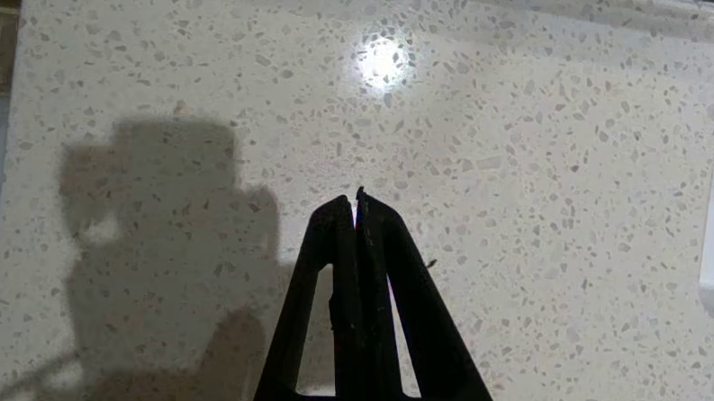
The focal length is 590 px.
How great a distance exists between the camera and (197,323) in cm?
24.7

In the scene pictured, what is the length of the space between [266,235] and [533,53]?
0.145 m

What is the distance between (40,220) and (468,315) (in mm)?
192

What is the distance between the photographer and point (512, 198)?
27.0 centimetres

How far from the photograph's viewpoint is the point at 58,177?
0.790 feet

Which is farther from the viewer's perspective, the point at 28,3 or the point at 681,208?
the point at 681,208

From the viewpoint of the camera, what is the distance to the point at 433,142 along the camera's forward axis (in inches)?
10.45

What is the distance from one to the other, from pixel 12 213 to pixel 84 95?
0.059 meters

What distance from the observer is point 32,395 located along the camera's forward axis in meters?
0.236

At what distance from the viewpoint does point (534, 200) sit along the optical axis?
27.1cm

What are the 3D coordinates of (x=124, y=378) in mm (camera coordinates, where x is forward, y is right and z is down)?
(242, -101, 77)

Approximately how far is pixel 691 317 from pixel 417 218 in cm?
13.7

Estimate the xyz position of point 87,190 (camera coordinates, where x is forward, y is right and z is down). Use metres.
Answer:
(0.242, -0.116, -0.005)

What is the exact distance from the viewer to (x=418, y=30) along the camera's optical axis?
26.7cm

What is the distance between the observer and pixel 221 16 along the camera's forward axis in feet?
0.834

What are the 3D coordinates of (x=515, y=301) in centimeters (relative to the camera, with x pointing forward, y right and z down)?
(26.7, 7.1, 4.6)

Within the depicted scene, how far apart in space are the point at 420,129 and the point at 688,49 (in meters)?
0.132

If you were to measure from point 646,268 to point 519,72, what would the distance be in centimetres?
10.7

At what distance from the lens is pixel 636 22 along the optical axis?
0.283 m
